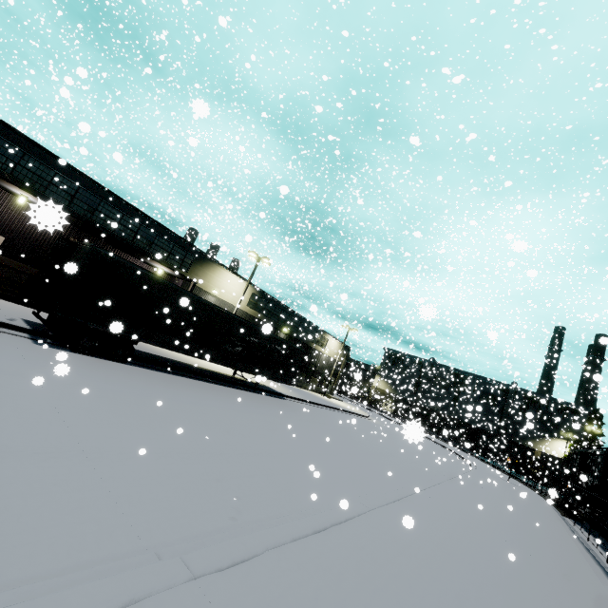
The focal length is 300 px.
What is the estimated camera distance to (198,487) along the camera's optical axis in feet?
18.2

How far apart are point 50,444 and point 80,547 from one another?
2.44m

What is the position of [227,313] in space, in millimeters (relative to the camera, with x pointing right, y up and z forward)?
(-4119, -486, 16375)

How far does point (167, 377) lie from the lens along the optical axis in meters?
13.5

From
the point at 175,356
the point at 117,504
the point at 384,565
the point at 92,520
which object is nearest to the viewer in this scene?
the point at 92,520

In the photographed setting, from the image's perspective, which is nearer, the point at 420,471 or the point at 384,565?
the point at 384,565

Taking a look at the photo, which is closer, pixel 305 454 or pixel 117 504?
pixel 117 504

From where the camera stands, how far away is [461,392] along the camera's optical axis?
226ft

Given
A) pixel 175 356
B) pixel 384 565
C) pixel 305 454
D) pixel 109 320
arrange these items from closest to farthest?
pixel 384 565
pixel 305 454
pixel 109 320
pixel 175 356

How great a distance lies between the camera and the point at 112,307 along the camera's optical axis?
11898 millimetres

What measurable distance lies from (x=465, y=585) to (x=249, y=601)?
4.56 m

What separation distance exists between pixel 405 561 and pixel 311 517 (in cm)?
182

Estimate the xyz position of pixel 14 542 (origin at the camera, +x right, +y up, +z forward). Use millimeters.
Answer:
(-2944, -2431, 3094)

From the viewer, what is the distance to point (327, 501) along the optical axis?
7.37m

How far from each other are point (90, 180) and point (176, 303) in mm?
10939

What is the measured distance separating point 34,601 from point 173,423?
6.17 metres

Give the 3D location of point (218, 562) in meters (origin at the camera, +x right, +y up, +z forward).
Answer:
(-0.99, -3.01, 3.54)

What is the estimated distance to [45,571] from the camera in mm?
2928

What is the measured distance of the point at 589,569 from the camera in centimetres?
994

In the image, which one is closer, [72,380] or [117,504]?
[117,504]

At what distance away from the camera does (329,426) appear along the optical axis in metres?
18.7

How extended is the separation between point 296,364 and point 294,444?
11197 mm

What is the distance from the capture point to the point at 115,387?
9.27m
